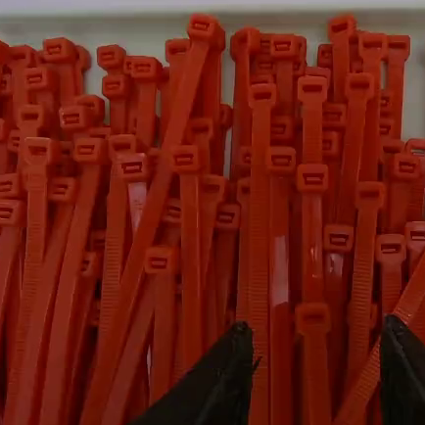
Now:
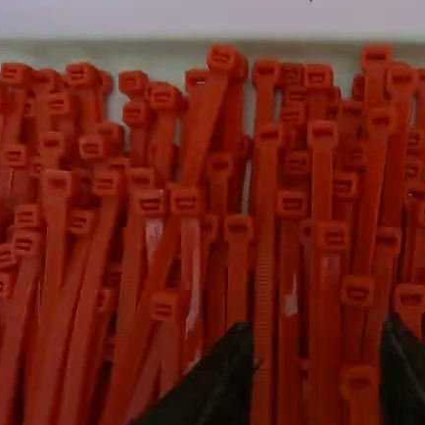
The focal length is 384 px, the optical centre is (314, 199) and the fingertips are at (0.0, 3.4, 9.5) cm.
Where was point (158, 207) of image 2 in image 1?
[141, 170]
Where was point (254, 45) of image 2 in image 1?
[231, 17]
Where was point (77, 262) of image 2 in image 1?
[60, 229]
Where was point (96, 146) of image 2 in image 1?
[76, 116]
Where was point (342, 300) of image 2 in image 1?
[324, 245]
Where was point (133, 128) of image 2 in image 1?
[113, 101]
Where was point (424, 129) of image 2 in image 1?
[394, 91]
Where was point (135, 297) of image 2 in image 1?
[120, 260]
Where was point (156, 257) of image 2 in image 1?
[141, 219]
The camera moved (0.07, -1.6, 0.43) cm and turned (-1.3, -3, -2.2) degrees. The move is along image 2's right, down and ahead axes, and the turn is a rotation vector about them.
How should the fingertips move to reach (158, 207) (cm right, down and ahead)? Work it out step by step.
In image 1: (141, 170)
Lens distortion: small
Without the rotation = (141, 170) rotated by (1.3, 3, 2.2) degrees = (166, 156)
Shift in y = 156 − 207 = -51 px
Pixels from centre = 156 − 199 = -43 px
Depth = (focal length × move down − pixels from centre × move ahead) / shift = (384 × (-1.6) − (-43) × 0.43) / (-51) = (-614.4 − (-18.49)) / (-51) = -595.91 / (-51) = 11.7 cm
Right of the camera = (x − centre x) × depth / focal length = (158 − 314) × 11.7 / 384 = -4.8 cm
Down from the camera = (y − centre y) × depth / focal length = (207 − 199) × 11.7 / 384 = 0.2 cm
Offset = (right, down, depth) − fingertips = (-4.8, 0.2, 11.7) − (0.0, 3.4, 9.5) = (-4.8, -3.2, 2.2) cm
Would closing now pinch that exact spot? no
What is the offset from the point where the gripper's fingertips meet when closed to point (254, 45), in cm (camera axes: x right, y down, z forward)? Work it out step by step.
In image 1: (231, 17)
Lens distortion: small
Without the rotation = (231, 17) rotated by (1.3, 3, 2.2) degrees = (258, 5)
Shift in y = 5 − 45 = -40 px
Pixels from centre = 5 − 199 = -194 px
Depth = (focal length × move down − pixels from centre × move ahead) / shift = (384 × (-1.6) − (-194) × 0.43) / (-40) = (-614.4 − (-83.42)) / (-40) = -530.98 / (-40) = 13.3 cm
Right of the camera = (x − centre x) × depth / focal length = (254 − 314) × 13.3 / 384 = -2.1 cm
Down from the camera = (y − centre y) × depth / focal length = (45 − 199) × 13.3 / 384 = -5.3 cm
Offset = (right, down, depth) − fingertips = (-2.1, -5.3, 13.3) − (0.0, 3.4, 9.5) = (-2.1, -8.7, 3.8) cm
Would closing now pinch that exact spot? no
